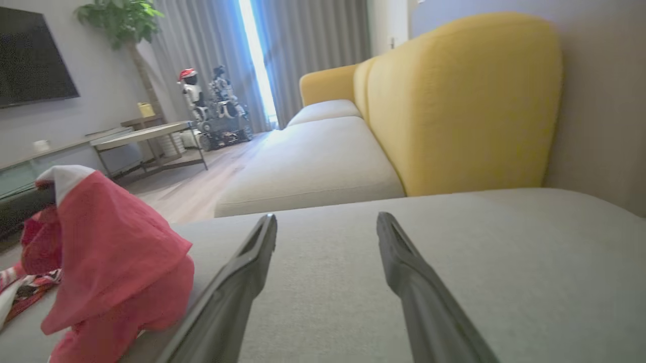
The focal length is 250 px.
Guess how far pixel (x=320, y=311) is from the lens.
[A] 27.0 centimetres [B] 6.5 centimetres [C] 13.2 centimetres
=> [A] 27.0 centimetres
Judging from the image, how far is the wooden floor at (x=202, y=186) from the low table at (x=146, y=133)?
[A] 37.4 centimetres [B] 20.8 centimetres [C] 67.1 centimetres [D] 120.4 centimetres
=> [C] 67.1 centimetres
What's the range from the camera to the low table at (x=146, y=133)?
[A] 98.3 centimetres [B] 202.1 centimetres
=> [B] 202.1 centimetres
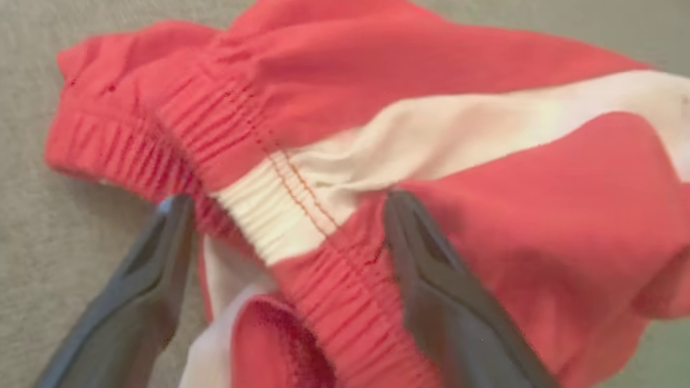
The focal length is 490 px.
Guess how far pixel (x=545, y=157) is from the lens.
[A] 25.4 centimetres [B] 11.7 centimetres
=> [B] 11.7 centimetres
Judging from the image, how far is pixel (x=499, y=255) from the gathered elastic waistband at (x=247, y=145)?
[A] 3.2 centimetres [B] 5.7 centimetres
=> [B] 5.7 centimetres
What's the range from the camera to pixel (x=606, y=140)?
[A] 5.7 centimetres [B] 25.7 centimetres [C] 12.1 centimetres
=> [C] 12.1 centimetres
